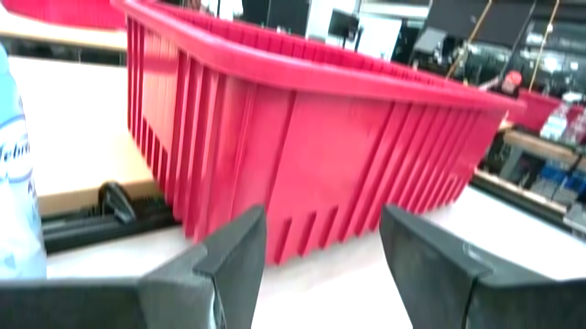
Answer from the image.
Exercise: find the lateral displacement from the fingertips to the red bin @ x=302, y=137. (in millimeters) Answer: left 5 mm
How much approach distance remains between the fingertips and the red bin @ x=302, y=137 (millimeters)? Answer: 126 mm
